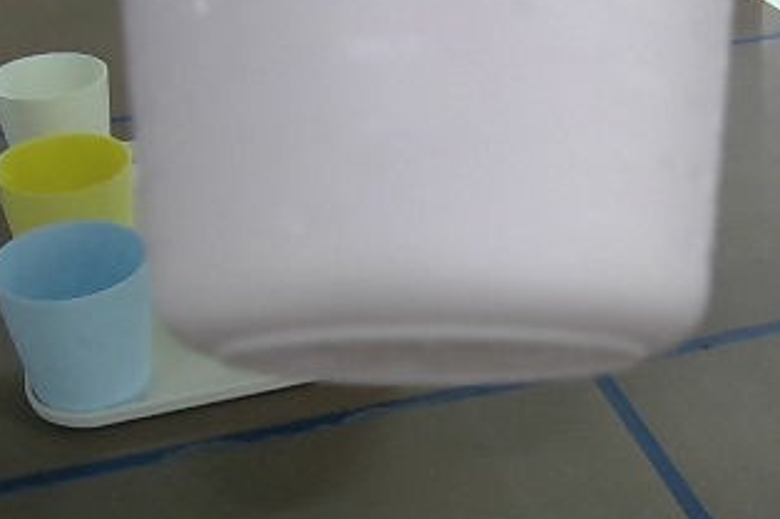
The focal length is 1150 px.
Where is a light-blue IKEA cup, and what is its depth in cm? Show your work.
Location: (68, 281)
Edges: (61, 225), (87, 410)
Span in pixels = sqrt((87 - 61)^2 + (410 - 225)^2) = 187 px
Physical span: about 9.7 cm
Depth = focal length * physical span / span in pixels = 1150 * 9.7 / 187 = 59.7 cm
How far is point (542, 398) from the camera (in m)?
0.616
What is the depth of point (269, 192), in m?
0.115
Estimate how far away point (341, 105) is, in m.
0.112
